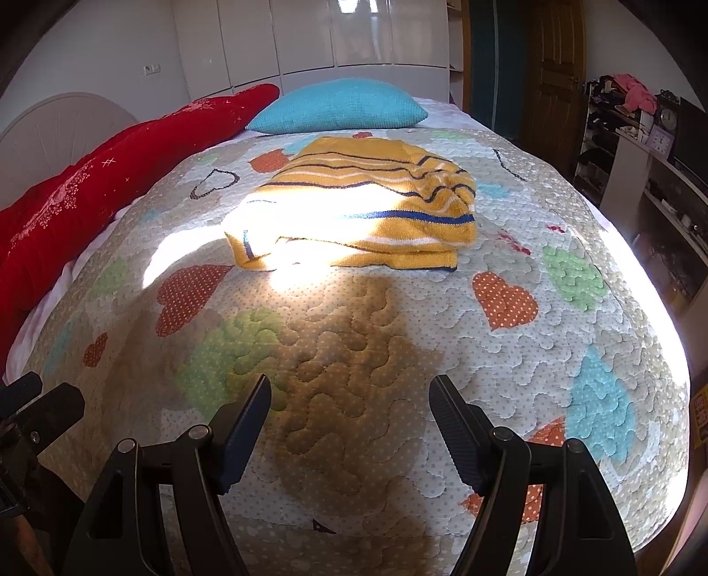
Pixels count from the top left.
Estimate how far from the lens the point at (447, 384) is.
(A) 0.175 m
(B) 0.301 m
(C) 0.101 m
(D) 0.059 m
(C) 0.101 m
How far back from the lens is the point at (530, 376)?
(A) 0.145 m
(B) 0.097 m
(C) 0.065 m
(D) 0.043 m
(A) 0.145 m
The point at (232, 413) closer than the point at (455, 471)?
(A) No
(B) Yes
(B) Yes
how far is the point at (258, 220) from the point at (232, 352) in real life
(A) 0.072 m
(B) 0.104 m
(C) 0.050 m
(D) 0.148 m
(B) 0.104 m
